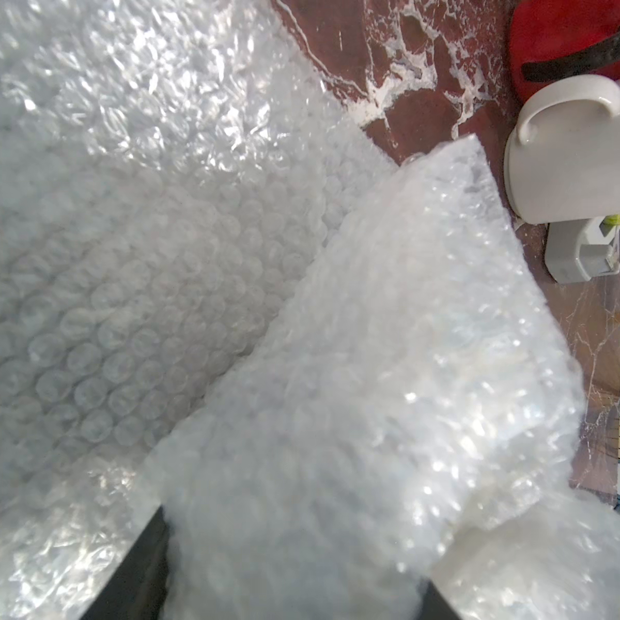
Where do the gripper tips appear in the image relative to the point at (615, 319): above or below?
Below
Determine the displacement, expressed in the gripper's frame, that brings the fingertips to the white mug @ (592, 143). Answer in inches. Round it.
Right 9 in, up 3 in and forward 7 in
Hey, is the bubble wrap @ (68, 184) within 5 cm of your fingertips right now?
No
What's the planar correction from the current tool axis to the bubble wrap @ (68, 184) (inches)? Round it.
Left 2 in and up 3 in
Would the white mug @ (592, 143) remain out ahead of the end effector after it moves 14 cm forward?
Yes
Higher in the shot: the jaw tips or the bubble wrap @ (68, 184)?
The bubble wrap @ (68, 184)
